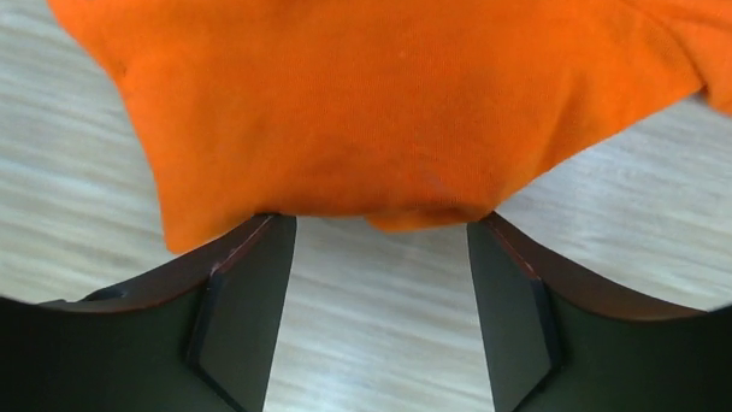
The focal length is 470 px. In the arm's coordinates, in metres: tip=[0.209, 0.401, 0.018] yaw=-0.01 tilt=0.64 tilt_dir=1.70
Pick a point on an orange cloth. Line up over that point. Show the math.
Orange cloth: at (389, 47)
Spot straight below the gripper: (378, 219)
Error right in the image ≈ 0.003 m
Error up in the image ≈ 0.053 m
Image right, in the arm's axes = (cos(yaw), sin(yaw)) = (cos(-0.01), sin(-0.01)) = (1.000, -0.010)
Image up, in the arm's axes = (-sin(yaw), cos(yaw)) = (0.010, 1.000)
Move = error right · image right + error up · image up = 0.003 · (1.000, -0.010) + 0.053 · (0.010, 1.000) = (0.004, 0.053) m
New position = tip + move = (0.209, 0.401) + (0.004, 0.053) = (0.213, 0.454) m
Length of the move = √(0.004² + 0.053²) = 0.053 m
Already lined up (within 0.02 m)? 0.053 ≥ 0.02, so no
